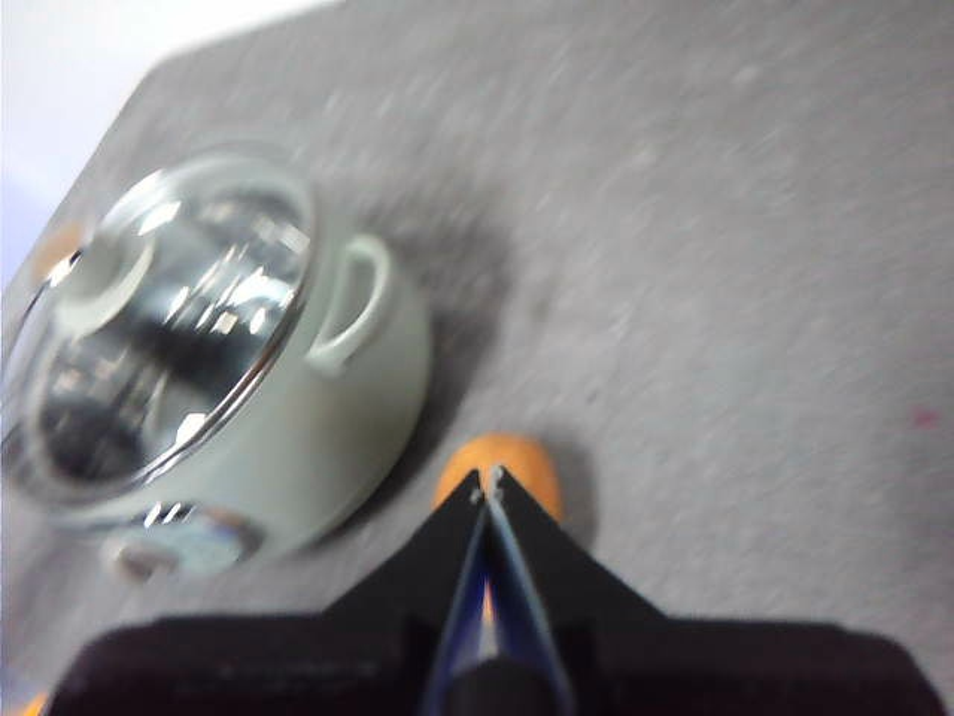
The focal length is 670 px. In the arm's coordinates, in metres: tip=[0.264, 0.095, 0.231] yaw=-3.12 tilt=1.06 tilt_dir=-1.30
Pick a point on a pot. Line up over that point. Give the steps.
Pot: at (300, 433)
Where the gripper would land: (685, 691)
Gap right in the picture ~ -0.156 m
Gap up in the picture ~ 0.112 m
Picture right, in the arm's axes = (cos(yaw), sin(yaw)) = (cos(-3.12), sin(-3.12)) = (-1.000, -0.022)
Picture up, in the arm's axes = (-sin(yaw), cos(yaw)) = (0.022, -1.000)
Move = gap right * picture right + gap up * picture up = -0.156 * (-1.000, -0.022) + 0.112 * (0.022, -1.000) = (0.158, -0.109) m
New position = tip + move = (0.264, 0.095) + (0.158, -0.109) = (0.422, -0.014) m
Length of the move = sqrt(0.158**2 + (-0.109)**2) = 0.192 m
Already lined up (within 0.02 m)? 0.192 >= 0.02, so no
